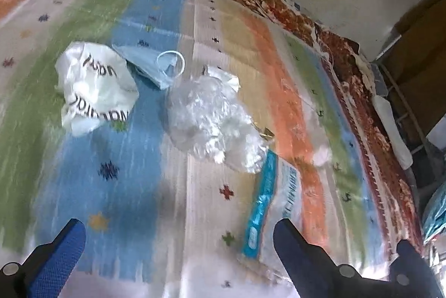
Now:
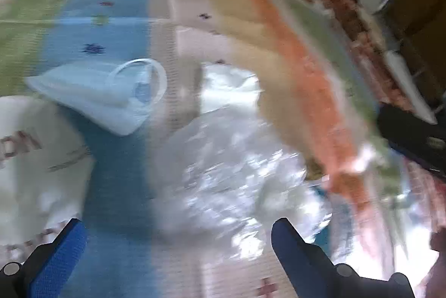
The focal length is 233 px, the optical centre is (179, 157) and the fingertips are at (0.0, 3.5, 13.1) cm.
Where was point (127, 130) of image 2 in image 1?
[160, 87]
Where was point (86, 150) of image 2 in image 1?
[136, 89]
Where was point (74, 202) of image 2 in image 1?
[128, 106]
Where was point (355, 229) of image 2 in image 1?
[298, 186]
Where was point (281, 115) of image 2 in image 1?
[251, 104]
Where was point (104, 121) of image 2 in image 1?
[151, 76]
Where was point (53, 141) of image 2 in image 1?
[122, 76]
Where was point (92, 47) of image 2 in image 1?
[142, 42]
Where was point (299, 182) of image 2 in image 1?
[248, 123]
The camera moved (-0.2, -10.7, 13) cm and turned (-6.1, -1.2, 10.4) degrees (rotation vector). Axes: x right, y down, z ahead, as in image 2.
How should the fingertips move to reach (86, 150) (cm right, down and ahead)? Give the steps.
Same point in image 1: (136, 89)
Lens distortion: small
Corrected for the turn = (136, 89) rotated by (6.1, 1.2, -10.4) degrees = (125, 70)
Shift in y = 70 − 150 = -80 px
Pixels from centre = 70 − 157 = -87 px
Depth = (focal length × move down − pixels from centre × move ahead) / shift = (233 × (-10.7) − (-87) × 13) / (-80) = (-2493.1 − (-1131)) / (-80) = -1362.1 / (-80) = 17.0 cm
Right of the camera ≈ -7.1 cm
Down from the camera ≈ -0.6 cm
From the fingertips = (right, down, depth) − fingertips = (-7.1, -0.6, 17.0) − (0.0, 3.5, 13.1) = (-7.1, -4.1, 3.9) cm
Between the fingers? no
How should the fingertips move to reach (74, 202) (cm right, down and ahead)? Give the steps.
Same point in image 1: (128, 106)
Lens distortion: significant, but it mostly cancels in the depth
Corrected for the turn = (128, 106) rotated by (6.1, 1.2, -10.4) degrees = (121, 90)
Shift in y = 90 − 202 = -112 px
Pixels from centre = 90 − 157 = -67 px
Depth = (focal length × move down − pixels from centre × move ahead) / shift = (233 × (-10.7) − (-67) × 13) / (-112) = (-2493.1 − (-871)) / (-112) = -1622.1 / (-112) = 14.5 cm
Right of the camera ≈ -7.1 cm
Down from the camera ≈ 3.0 cm
From the fingertips = (right, down, depth) − fingertips = (-7.1, 3.0, 14.5) − (0.0, 3.5, 13.1) = (-7.1, -0.5, 1.4) cm
Between the fingers? no
